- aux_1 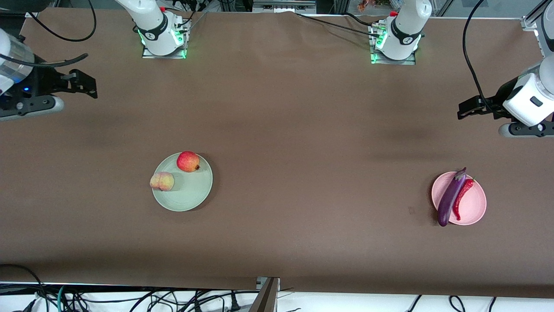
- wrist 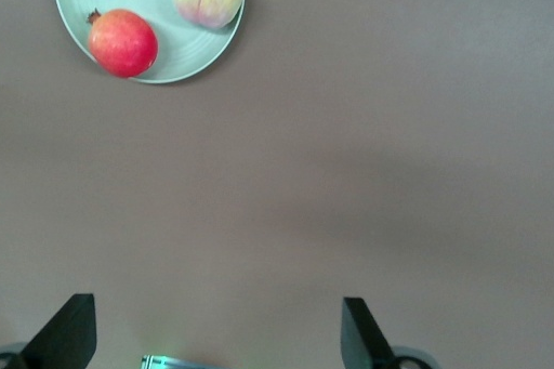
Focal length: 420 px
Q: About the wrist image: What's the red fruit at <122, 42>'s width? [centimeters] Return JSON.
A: {"value_cm": 8.0}
